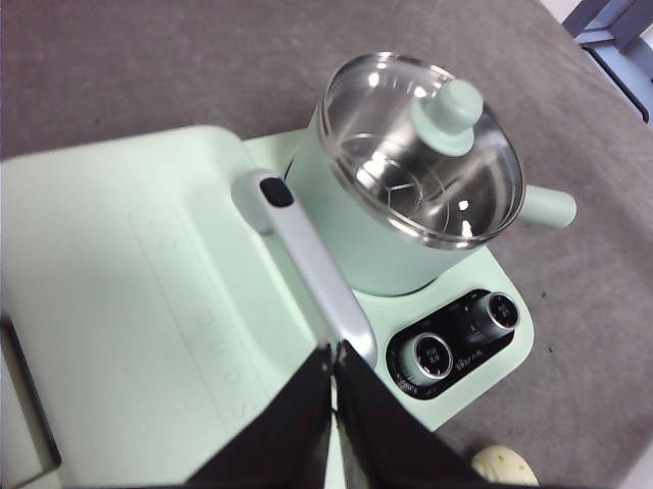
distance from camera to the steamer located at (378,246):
29.4 cm.
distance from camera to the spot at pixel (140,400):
23.2 cm.
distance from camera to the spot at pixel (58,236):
25.4 cm.
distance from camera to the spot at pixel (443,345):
32.5 cm.
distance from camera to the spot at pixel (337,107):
32.6 cm.
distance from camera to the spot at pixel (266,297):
27.9 cm.
